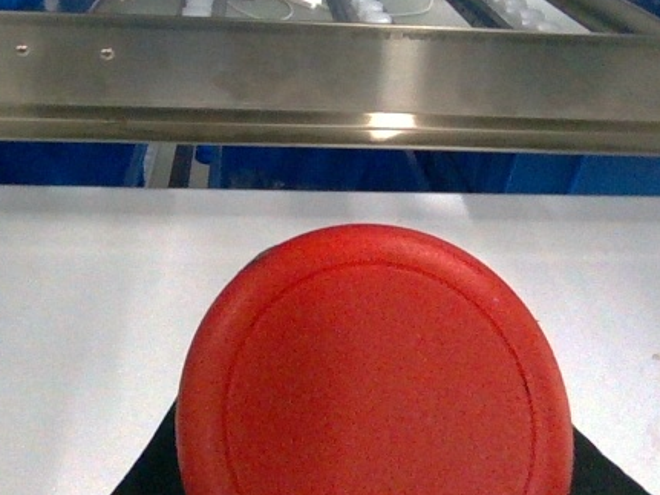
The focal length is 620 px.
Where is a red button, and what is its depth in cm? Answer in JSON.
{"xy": [374, 390], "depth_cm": 6.5}
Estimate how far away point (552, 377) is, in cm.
6.3
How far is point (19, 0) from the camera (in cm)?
43.0
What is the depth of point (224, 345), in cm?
6.4
